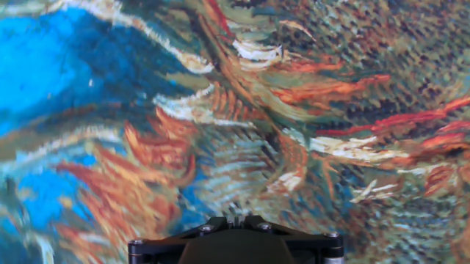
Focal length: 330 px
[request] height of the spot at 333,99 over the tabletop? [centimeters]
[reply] 0.0 centimetres
